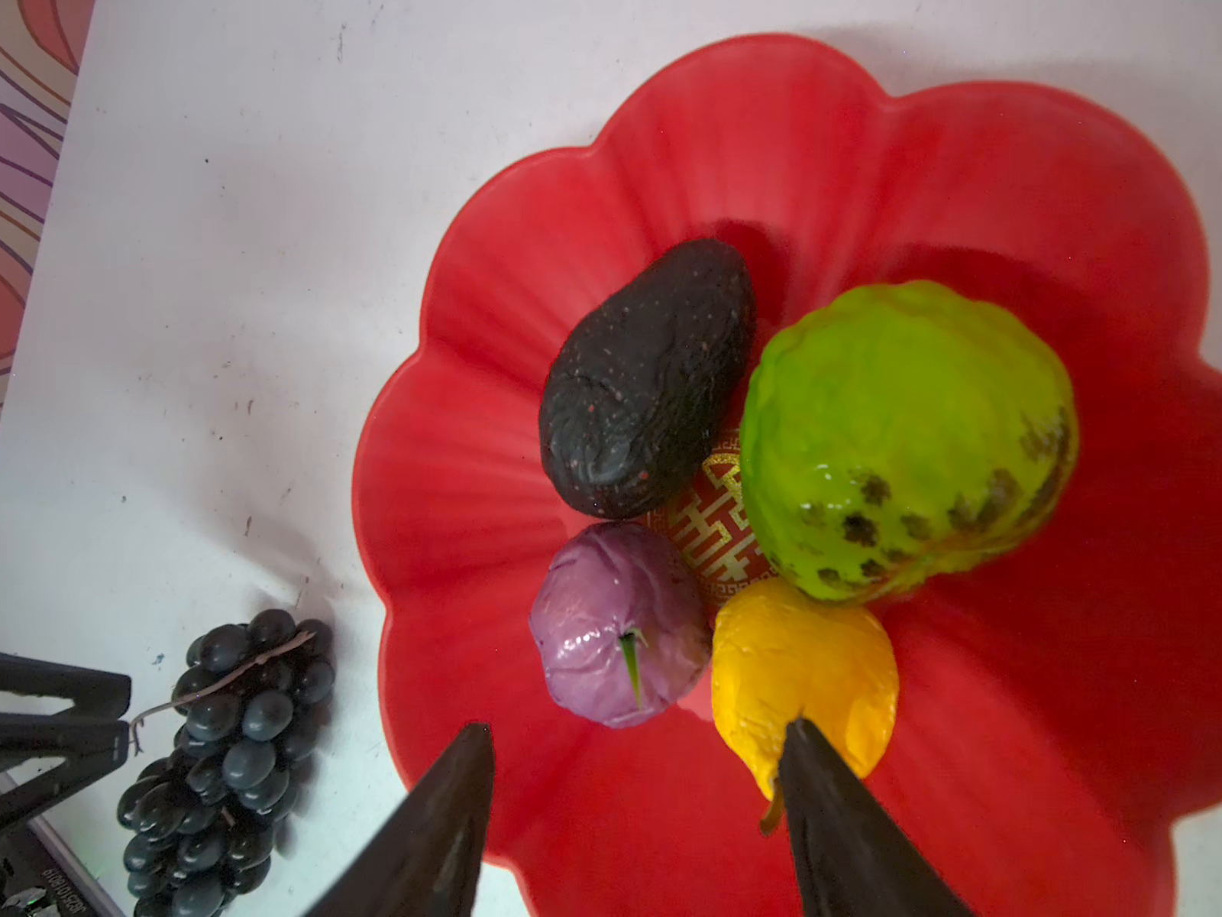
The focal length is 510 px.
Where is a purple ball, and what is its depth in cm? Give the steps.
Position in the image: (618, 587)
Edges: (543, 661), (696, 584)
Size in pixels = sqrt((696 - 543)^2 + (661 - 584)^2) = 171 px
Physical size: about 5.2 cm
Distance from the camera = focal length * physical size / size in pixels = 510 * 5.2 / 171 = 15.5 cm
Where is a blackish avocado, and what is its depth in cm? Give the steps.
Position in the image: (648, 367)
Edges: (587, 512), (702, 239)
Size in pixels = sqrt((702 - 587)^2 + (512 - 239)^2) = 296 px
Physical size: about 8.6 cm
Distance from the camera = focal length * physical size / size in pixels = 510 * 8.6 / 296 = 14.8 cm
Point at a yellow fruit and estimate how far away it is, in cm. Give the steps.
Position in the image: (801, 654)
Edges: (712, 704), (894, 658)
Size in pixels = sqrt((894 - 712)^2 + (704 - 658)^2) = 188 px
Physical size: about 5.1 cm
Distance from the camera = focal length * physical size / size in pixels = 510 * 5.1 / 188 = 13.8 cm
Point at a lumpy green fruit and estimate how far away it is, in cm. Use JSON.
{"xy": [908, 415], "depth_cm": 10.2}
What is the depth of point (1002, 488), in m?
0.098
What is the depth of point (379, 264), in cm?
26.6
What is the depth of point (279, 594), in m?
0.275
